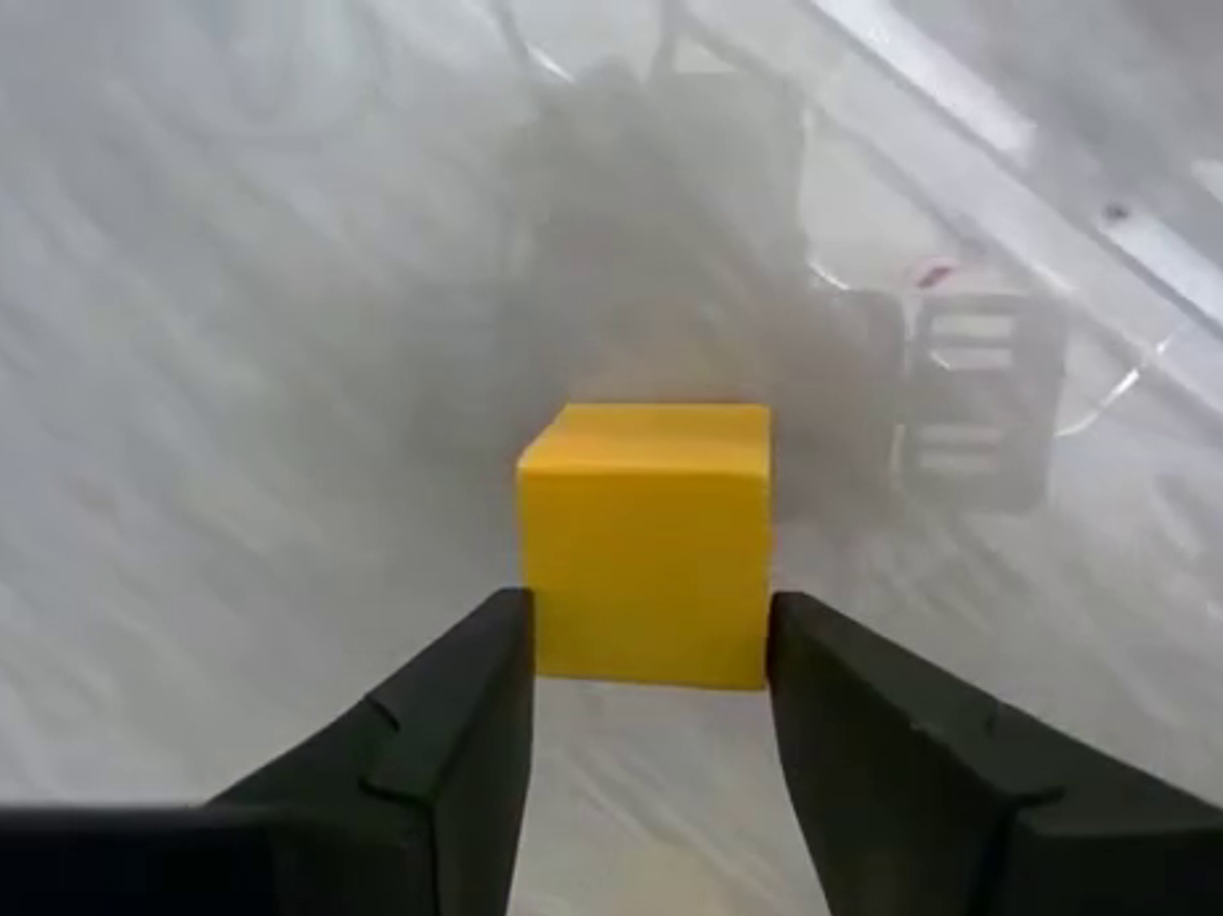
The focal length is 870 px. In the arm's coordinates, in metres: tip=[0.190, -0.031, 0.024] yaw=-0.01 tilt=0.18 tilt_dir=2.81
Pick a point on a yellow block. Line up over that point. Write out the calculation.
Yellow block: at (645, 542)
Where the gripper would land: (656, 623)
Offset right in the picture ~ -0.001 m
Offset up in the picture ~ 0.011 m
Picture right, in the arm's axes = (cos(yaw), sin(yaw)) = (cos(-0.01), sin(-0.01)) = (1.000, -0.010)
Picture up, in the arm's axes = (-sin(yaw), cos(yaw)) = (0.010, 1.000)
Move = offset right * picture right + offset up * picture up = -0.001 * (1.000, -0.010) + 0.011 * (0.010, 1.000) = (-0.001, 0.011) m
New position = tip + move = (0.190, -0.031) + (-0.001, 0.011) = (0.189, -0.020) m
Distance to move = sqrt((-0.001)**2 + 0.011**2) = 0.011 m
Lined up already (within 0.02 m)? 0.011 < 0.02, so yes
